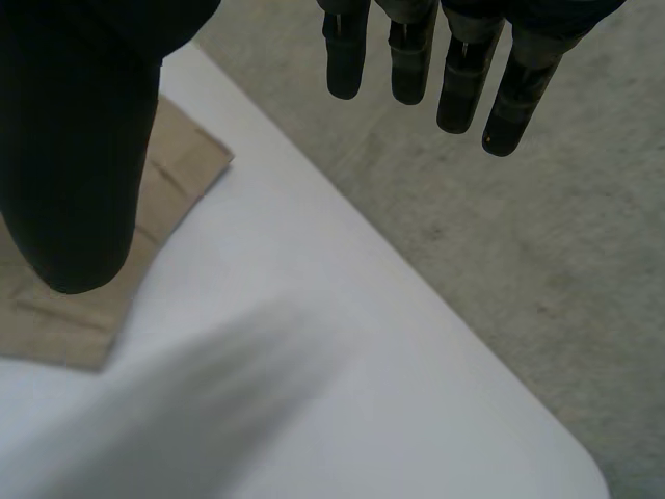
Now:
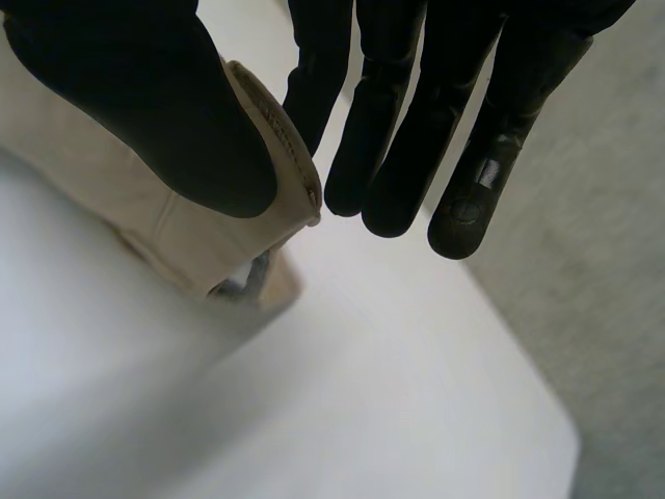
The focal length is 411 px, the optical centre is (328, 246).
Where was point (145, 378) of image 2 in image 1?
out of view
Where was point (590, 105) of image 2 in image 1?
[545, 104]
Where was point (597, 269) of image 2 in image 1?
[586, 277]
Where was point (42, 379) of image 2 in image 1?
out of view
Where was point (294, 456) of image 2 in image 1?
out of view
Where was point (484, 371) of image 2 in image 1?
[492, 416]
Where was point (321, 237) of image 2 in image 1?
[279, 285]
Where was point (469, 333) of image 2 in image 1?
[465, 372]
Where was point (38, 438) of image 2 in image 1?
out of view
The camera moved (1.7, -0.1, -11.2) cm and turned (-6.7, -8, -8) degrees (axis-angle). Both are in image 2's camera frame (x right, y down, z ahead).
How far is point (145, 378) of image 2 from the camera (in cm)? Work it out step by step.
In image 1: out of view, so can't triangulate
Depth ≈ 33.7 cm
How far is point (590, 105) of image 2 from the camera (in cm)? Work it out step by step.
In image 1: (545, 104)
Lens distortion: small
With the camera's turn undone = (545, 104) rotated by (6.7, 8, 8) degrees = (663, 72)
Disparity in x = 663 - 590 = 73 px
Pixels from centre = 663 - 328 = 335 px
Depth = (focal length * move right - pixels from centre * move ahead) / disparity = (411 * 1.7 - 335 * (-11.2)) / 73 = (698.7 - (-3752)) / 73 = 4450.7 / 73 = 61.0 cm
